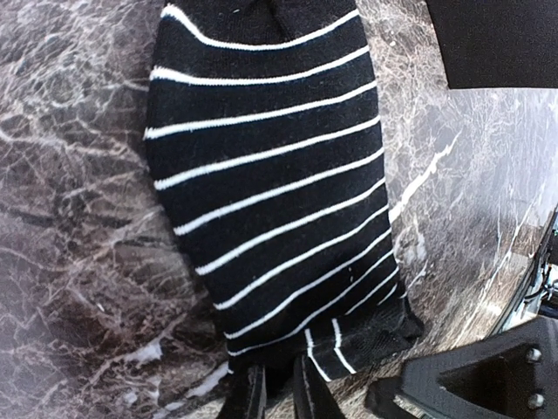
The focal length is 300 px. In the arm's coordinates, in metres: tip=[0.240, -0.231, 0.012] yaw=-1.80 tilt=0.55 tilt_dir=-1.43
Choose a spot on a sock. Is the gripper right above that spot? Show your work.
Sock: at (264, 133)
Going straight down, the gripper lands at: (278, 367)
Error right in the picture ≈ -0.001 m
Error up in the picture ≈ 0.073 m
Picture right, in the arm's axes = (cos(yaw), sin(yaw)) = (cos(-1.80), sin(-1.80)) = (-0.227, -0.974)
Picture up, in the arm's axes = (-sin(yaw), cos(yaw)) = (0.974, -0.227)
Move = error right × picture right + error up × picture up = -0.001 × (-0.227, -0.974) + 0.073 × (0.974, -0.227) = (0.071, -0.016) m
Target = tip + move = (0.240, -0.231) + (0.071, -0.016) = (0.311, -0.247) m
Length of the move = √(0.071² + (-0.016)²) = 0.073 m
Lined up (within 0.02 m)? 0.073 ≥ 0.02, so no
